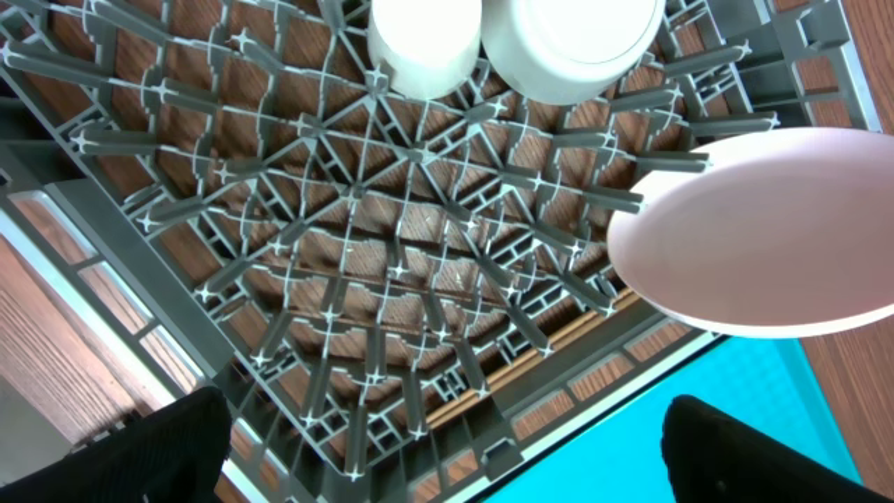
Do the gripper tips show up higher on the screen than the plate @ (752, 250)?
no
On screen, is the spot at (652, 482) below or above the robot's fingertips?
below
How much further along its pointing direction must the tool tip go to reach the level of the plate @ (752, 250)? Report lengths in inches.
~7.2 inches
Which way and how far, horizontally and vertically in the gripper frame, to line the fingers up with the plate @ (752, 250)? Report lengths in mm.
right by 189 millimeters, down by 50 millimeters
